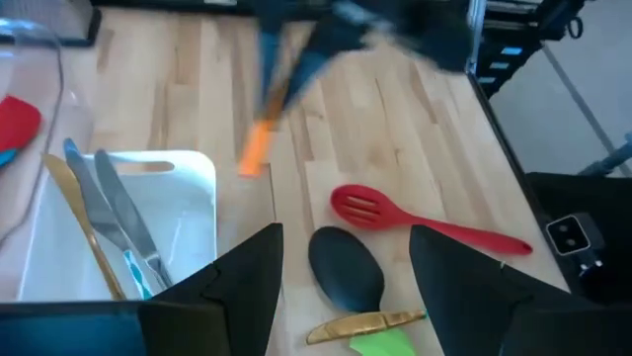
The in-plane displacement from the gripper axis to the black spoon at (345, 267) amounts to 1.7 cm right and 14.8 cm down.
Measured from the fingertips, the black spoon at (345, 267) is 24.4 cm away.
